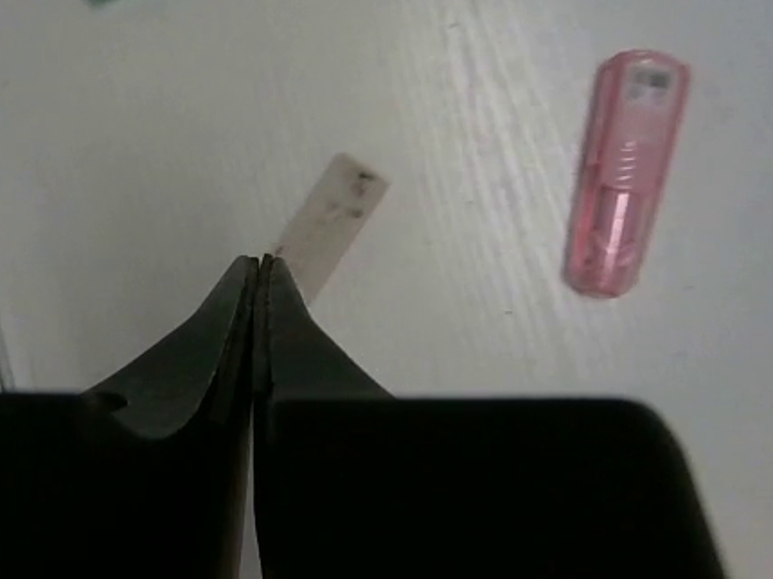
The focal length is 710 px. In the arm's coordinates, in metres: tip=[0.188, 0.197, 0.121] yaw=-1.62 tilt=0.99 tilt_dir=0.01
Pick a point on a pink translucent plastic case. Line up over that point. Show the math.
Pink translucent plastic case: pixel (642, 85)
Going straight down, the gripper lands at: (301, 270)
Gap right in the image ≈ 0.117 m
Gap up in the image ≈ 0.064 m
Image right, in the arm's axes = (cos(yaw), sin(yaw)) = (cos(-1.62), sin(-1.62)) = (-0.049, -0.999)
Image up, in the arm's axes = (-sin(yaw), cos(yaw)) = (0.999, -0.049)
Move = gap right · image right + gap up · image up = 0.117 · (-0.049, -0.999) + 0.064 · (0.999, -0.049) = (0.058, -0.120) m
Target = tip + move = (0.188, 0.197) + (0.058, -0.120) = (0.246, 0.077) m
Distance to move = √(0.058² + (-0.120)²) = 0.133 m
Already lined up (within 0.02 m)? 0.133 ≥ 0.02, so no
